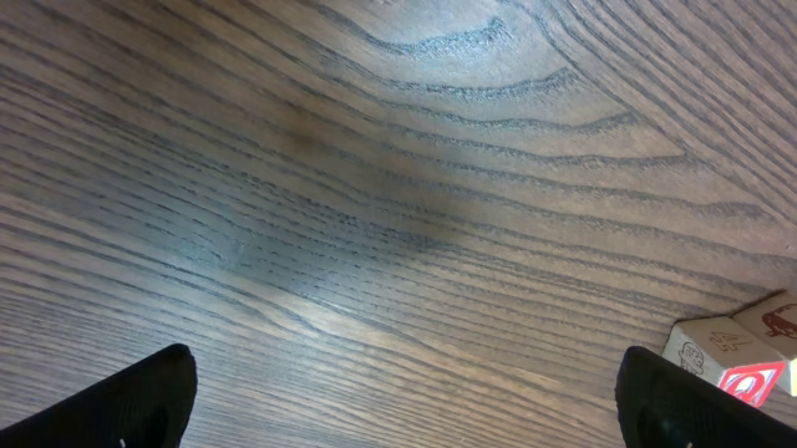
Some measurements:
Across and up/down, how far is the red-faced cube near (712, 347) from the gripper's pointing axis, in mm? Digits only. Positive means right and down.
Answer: [144, 59]
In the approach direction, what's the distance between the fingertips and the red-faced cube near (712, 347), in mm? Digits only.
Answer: 69
